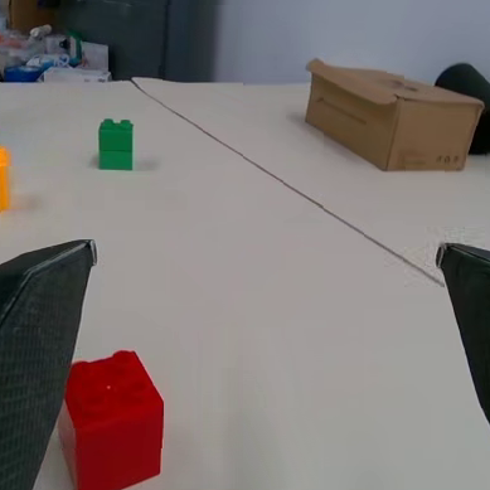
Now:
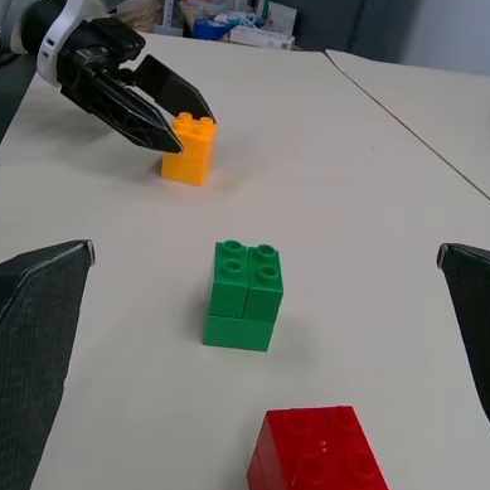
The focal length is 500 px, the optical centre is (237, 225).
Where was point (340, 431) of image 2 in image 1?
[120, 368]
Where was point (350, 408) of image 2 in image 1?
[133, 352]
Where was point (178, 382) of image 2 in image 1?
out of view
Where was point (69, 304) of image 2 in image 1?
on the gripper
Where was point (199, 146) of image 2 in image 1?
out of view
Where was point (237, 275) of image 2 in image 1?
hidden
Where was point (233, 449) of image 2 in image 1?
hidden
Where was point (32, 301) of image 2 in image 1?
on the gripper
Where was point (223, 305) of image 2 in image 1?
hidden
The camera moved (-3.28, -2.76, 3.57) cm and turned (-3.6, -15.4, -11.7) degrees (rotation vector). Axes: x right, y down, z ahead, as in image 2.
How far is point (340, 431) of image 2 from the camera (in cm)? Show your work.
In image 1: (120, 368)
Lens distortion: small
Without the rotation = (120, 368) rotated by (3.6, 15.4, 11.7) degrees = (234, 319)
Parallax in y = 319 - 431 = -112 px
Pixels from centre = 319 - 225 = 94 px
Depth = (focal length * move down - pixels from centre * move ahead) / parallax = (500 * (-2.76) - 94 * 3.57) / (-112) = (-1380 - 335.58) / (-112) = -1715.58 / (-112) = 15.3 cm
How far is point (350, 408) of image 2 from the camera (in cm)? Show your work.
In image 1: (133, 352)
Lens distortion: small
Without the rotation = (133, 352) rotated by (3.6, 15.4, 11.7) degrees = (249, 307)
Parallax in x = 249 - 350 = -101 px
Pixels from centre = 249 - 237 = 12 px
Depth = (focal length * move right - pixels from centre * move ahead) / parallax = (500 * (-3.28) - 12 * 3.57) / (-101) = (-1640 - 42.84) / (-101) = -1682.84 / (-101) = 16.7 cm
